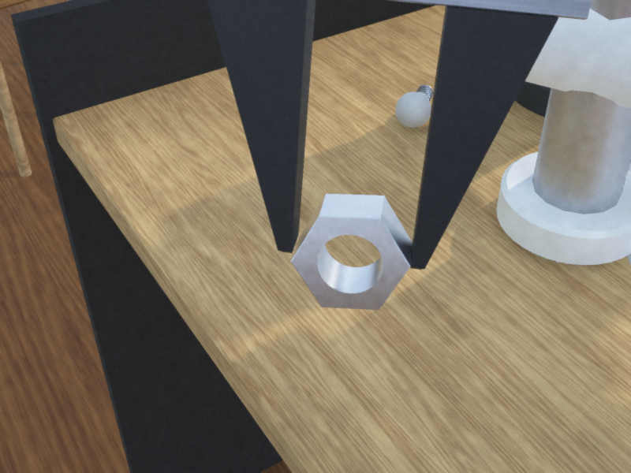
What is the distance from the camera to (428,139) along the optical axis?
0.230 metres

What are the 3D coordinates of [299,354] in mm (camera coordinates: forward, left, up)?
(574, 11, -83)

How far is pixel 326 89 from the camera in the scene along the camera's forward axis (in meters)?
0.857

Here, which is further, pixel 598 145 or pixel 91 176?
pixel 91 176

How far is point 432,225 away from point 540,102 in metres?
0.604

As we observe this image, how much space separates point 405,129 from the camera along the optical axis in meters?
0.796

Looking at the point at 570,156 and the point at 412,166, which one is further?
the point at 412,166

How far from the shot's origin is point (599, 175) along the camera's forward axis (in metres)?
0.613

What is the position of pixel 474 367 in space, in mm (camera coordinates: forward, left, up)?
(563, -110, -91)

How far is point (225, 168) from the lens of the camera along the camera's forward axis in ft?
2.454

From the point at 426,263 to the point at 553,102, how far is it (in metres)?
0.400

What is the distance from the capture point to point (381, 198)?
0.838 feet

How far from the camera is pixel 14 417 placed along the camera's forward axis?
4.843ft

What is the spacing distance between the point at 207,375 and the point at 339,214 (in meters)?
0.958

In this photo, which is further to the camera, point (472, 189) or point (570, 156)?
point (472, 189)

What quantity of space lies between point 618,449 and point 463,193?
0.345m

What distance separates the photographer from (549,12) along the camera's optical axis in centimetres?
21.0
